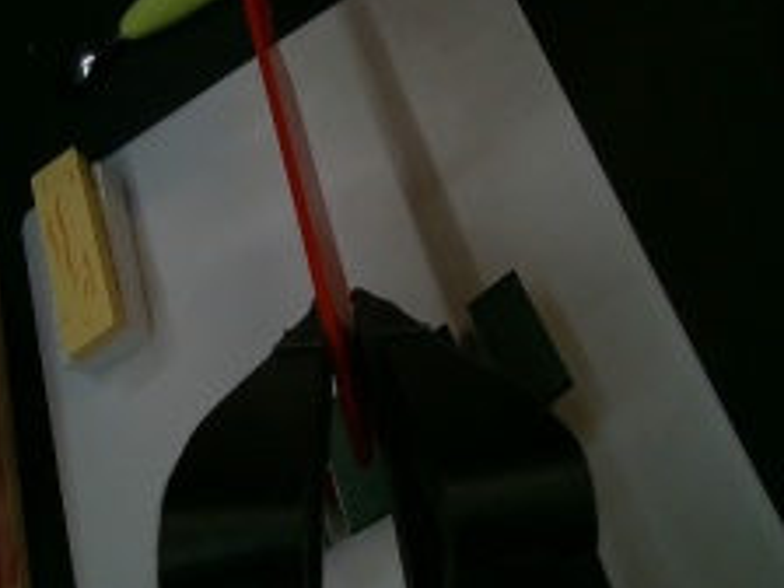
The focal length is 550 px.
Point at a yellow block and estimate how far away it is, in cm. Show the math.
Pixel: (71, 225)
Edge pixels: (47, 259), (109, 246)
Apparent span = √((109 − 47)² + (259 − 246)²) = 63 px
True span ≈ 3.2 cm
Distance = focal length × true span / apparent span = 550 × 3.2 / 63 = 27.9 cm
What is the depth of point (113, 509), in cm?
27.6
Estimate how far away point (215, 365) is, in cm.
27.9
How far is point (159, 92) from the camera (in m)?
0.328
